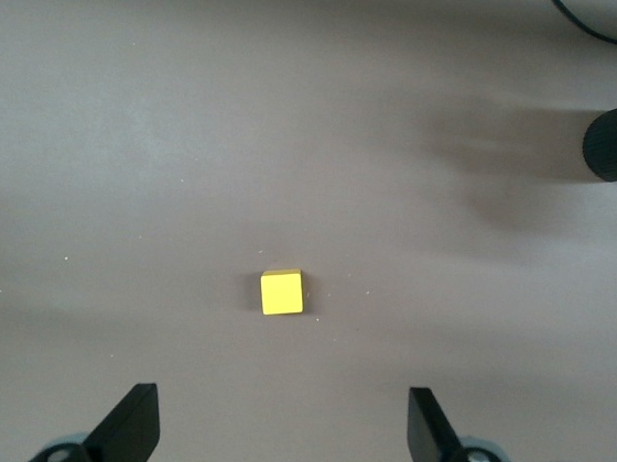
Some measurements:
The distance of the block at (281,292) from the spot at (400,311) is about 6.7 inches.
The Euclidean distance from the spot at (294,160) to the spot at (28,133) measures 14.0 inches.
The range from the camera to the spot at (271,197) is 22.5 inches.
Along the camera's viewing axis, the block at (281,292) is 20.9 inches out.
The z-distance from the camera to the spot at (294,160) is 22.4 inches.
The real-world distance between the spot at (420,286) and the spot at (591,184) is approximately 10.6 inches.
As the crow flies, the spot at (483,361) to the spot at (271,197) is 14.5 inches.
